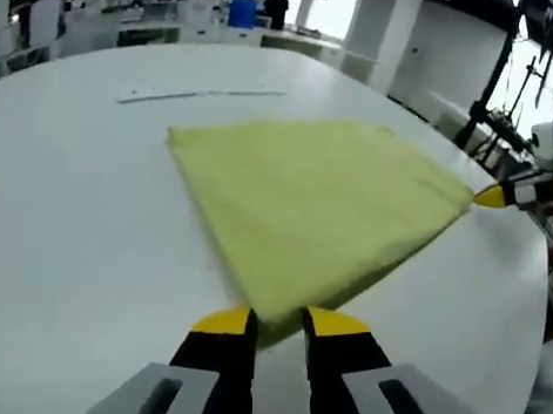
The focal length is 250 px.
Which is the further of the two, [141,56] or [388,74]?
[388,74]

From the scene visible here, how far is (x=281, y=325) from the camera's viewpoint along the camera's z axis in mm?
123

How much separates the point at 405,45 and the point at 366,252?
487.5cm

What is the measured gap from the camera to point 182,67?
45.0cm

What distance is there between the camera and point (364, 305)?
14.5 cm

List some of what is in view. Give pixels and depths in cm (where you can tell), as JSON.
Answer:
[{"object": "round white table", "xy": [33, 233]}, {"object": "pale yellow-green fabric garment", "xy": [315, 204], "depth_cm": 19.5}]

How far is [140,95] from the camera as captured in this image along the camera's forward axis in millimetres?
304

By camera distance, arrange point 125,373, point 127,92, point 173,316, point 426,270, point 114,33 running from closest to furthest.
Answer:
point 125,373
point 173,316
point 426,270
point 127,92
point 114,33

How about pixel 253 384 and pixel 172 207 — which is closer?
pixel 253 384

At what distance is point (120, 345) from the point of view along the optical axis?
9.3cm

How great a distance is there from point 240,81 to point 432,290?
0.45m

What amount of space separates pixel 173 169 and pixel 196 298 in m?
0.12

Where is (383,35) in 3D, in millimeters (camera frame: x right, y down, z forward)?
(1736, -2786, 3083)

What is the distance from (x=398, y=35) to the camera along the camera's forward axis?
313.9cm

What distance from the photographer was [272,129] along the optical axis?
28.9cm

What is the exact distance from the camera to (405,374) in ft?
0.18

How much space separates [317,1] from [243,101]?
6086mm

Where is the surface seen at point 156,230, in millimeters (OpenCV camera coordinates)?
(-80, 16, 152)
